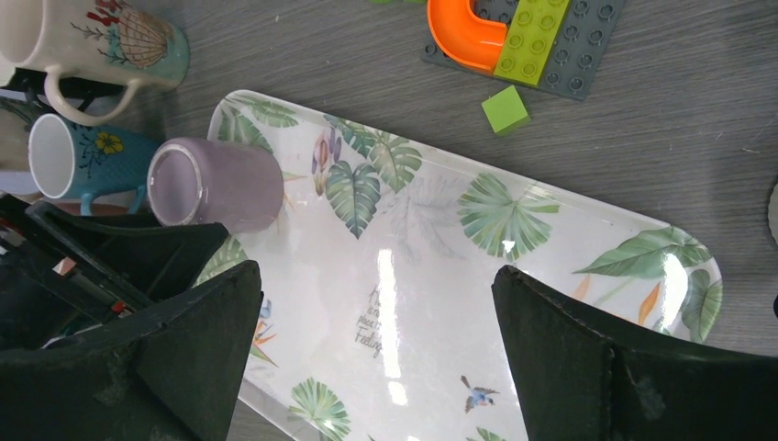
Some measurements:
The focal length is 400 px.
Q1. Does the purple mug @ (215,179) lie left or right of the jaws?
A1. left

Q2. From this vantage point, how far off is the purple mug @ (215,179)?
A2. 325 mm

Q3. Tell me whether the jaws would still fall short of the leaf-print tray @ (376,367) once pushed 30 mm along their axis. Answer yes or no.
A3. yes

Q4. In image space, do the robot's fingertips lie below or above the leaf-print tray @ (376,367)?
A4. above

